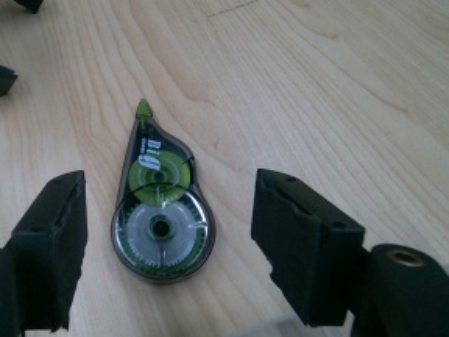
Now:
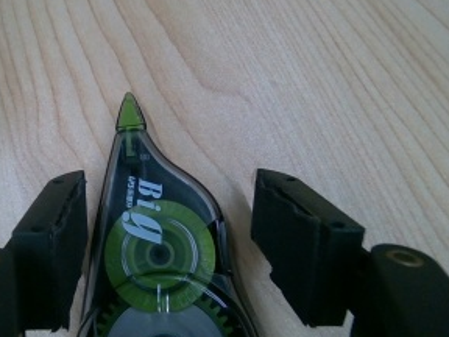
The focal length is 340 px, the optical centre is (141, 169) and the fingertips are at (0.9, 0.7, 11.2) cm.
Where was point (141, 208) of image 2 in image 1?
[148, 153]
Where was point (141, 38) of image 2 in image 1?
[150, 72]
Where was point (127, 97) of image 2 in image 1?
[141, 101]
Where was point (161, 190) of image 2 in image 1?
[160, 144]
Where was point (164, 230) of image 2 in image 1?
[162, 163]
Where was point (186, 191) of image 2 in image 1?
[174, 146]
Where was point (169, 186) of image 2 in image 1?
[164, 143]
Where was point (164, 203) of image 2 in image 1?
[162, 151]
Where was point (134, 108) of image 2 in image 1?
[146, 105]
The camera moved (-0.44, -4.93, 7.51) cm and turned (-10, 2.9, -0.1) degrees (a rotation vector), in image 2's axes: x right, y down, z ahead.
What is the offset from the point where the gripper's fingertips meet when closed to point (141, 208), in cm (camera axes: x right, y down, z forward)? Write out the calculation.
Same point in image 1: (148, 153)
Lens distortion: small
Without the rotation = (148, 153) rotated by (10, -2.9, 0.1) degrees = (131, 92)
Shift in y = 92 - 208 = -116 px
Pixels from centre = 92 - 169 = -77 px
Depth = (focal length · move down - pixels from centre · move ahead) / shift = (340 · (-4.93) - (-77) · 7.51) / (-116) = (-1676.2 - (-578.27)) / (-116) = -1097.93 / (-116) = 9.5 cm
Right of the camera = (x - centre x) · depth / focal length = (141 - 141) · 9.5 / 340 = 0.0 cm
Down from the camera = (y - centre y) · depth / focal length = (208 - 169) · 9.5 / 340 = 1.1 cm
From the fingertips = (right, down, depth) - fingertips = (0.0, 1.1, 9.5) - (0.9, 0.7, 11.2) = (-0.9, 0.4, -1.7) cm
Is that point where the fingertips would close? yes
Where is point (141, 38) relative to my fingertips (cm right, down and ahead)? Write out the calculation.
Same point in image 1: (150, 72)
Lens distortion: small
Without the rotation = (150, 72) rotated by (10, -2.9, 0.1) degrees = (133, 4)
Shift in y = 4 - 38 = -34 px
Pixels from centre = 4 - 169 = -165 px
Depth = (focal length · move down - pixels from centre · move ahead) / shift = (340 · (-4.93) - (-165) · 7.51) / (-34) = (-1676.2 - (-1239.15)) / (-34) = -437.05 / (-34) = 12.9 cm
Right of the camera = (x - centre x) · depth / focal length = (141 - 141) · 12.9 / 340 = 0.0 cm
Down from the camera = (y - centre y) · depth / focal length = (38 - 169) · 12.9 / 340 = -5.0 cm
From the fingertips = (right, down, depth) - fingertips = (0.0, -5.0, 12.9) - (0.9, 0.7, 11.2) = (-0.9, -5.7, 1.7) cm
Is that point where the fingertips would close? no
